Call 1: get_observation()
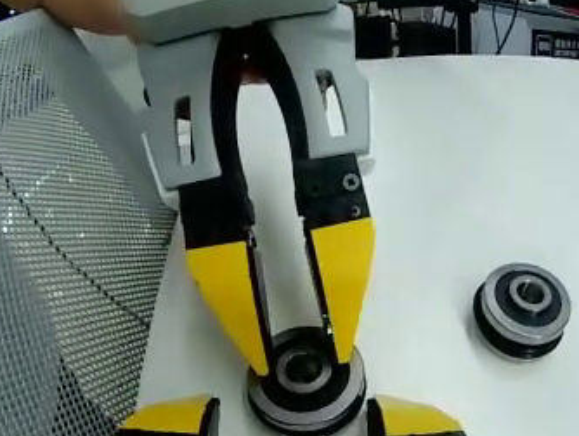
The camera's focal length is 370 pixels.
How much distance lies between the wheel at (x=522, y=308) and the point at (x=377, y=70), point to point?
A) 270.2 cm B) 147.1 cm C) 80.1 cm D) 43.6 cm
D)
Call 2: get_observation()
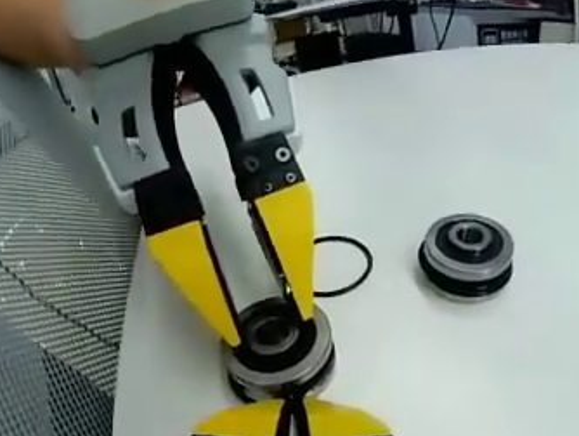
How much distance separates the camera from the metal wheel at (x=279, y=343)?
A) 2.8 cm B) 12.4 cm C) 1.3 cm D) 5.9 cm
B)
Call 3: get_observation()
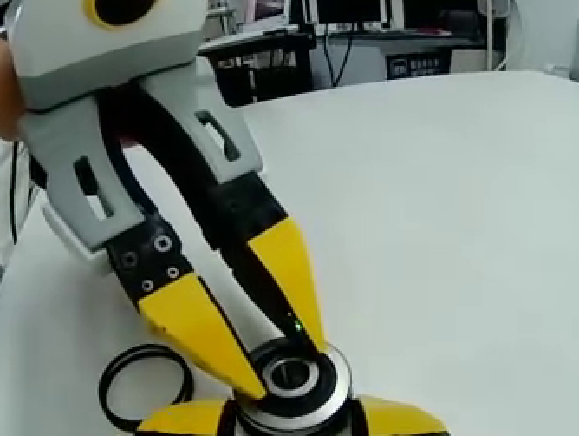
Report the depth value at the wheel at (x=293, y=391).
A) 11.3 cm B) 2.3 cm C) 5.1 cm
A)
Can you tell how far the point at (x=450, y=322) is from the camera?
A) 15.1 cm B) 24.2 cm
A)
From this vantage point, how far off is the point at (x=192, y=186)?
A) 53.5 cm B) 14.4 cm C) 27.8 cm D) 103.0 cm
B)
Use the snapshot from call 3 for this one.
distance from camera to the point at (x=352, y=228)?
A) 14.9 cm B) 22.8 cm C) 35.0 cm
B)
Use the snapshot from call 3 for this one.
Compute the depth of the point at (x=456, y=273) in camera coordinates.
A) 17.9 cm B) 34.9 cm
A)
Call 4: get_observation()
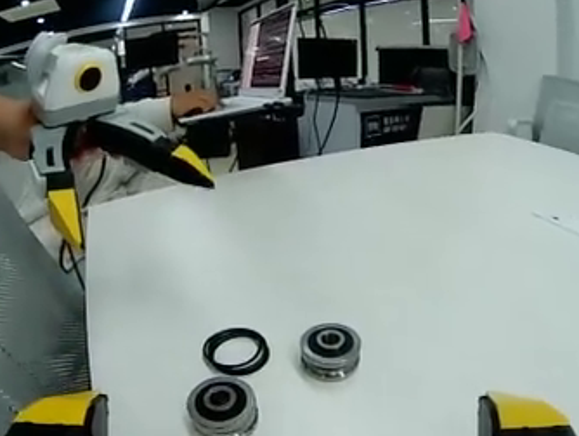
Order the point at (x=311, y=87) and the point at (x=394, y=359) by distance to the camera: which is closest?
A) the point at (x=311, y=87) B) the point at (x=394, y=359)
B)
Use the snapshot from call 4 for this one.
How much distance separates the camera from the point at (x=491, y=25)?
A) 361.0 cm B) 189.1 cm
B)
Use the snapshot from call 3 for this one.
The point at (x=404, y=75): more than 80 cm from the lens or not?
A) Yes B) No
A)
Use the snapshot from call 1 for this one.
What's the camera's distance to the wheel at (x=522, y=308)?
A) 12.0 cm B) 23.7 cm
A)
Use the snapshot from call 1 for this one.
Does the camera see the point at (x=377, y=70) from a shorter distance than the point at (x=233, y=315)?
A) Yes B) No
B)
